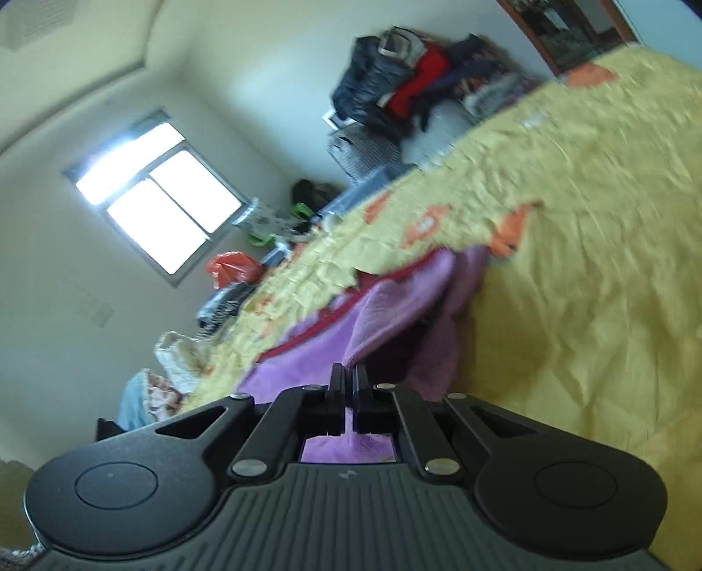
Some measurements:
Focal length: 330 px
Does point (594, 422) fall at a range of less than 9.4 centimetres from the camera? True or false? False
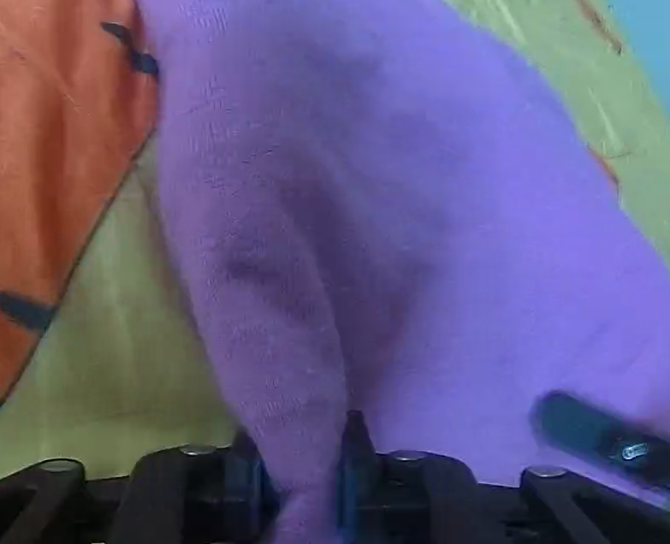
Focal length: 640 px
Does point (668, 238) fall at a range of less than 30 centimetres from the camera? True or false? False
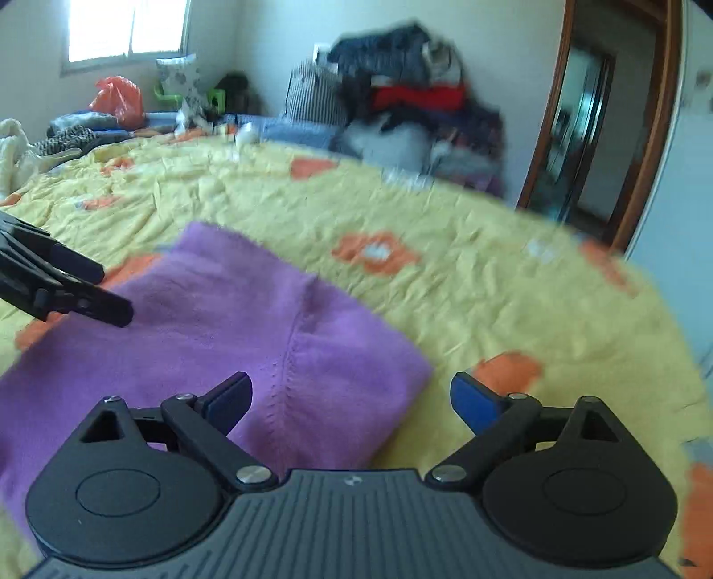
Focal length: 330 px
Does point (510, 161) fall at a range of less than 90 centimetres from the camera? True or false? False
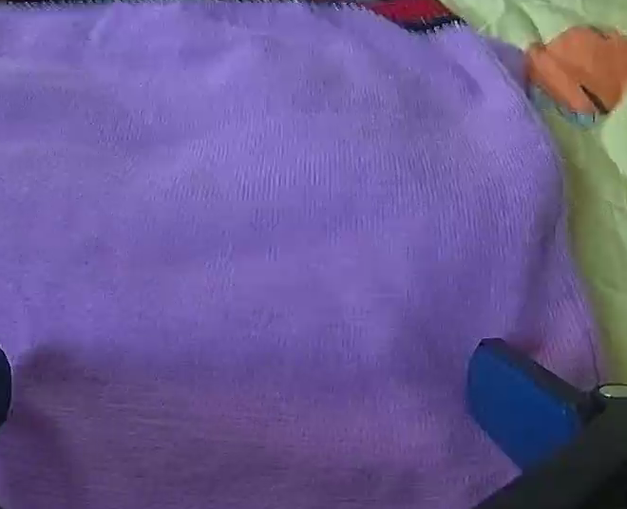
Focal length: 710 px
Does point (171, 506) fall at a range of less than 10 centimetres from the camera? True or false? False
